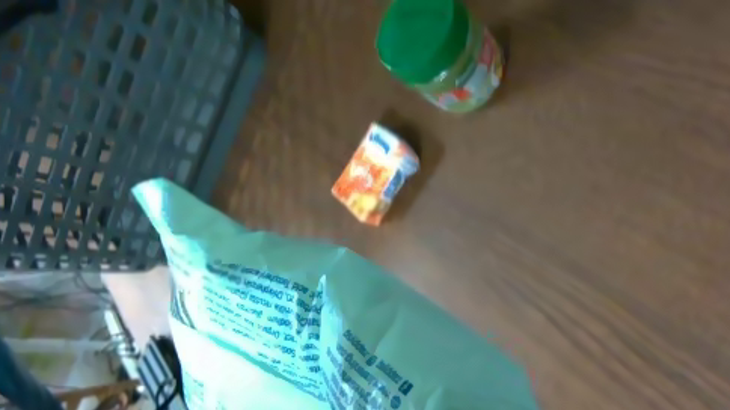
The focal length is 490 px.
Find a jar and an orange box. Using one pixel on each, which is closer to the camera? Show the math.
Jar: at (436, 47), depth ≈ 33.0 cm
Orange box: at (377, 169), depth ≈ 42.5 cm
Compare the depths: 33.0 < 42.5
Closer: jar
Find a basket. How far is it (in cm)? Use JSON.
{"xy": [76, 137], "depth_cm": 48.4}
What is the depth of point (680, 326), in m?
0.292
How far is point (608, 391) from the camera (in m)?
0.312
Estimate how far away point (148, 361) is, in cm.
64.7
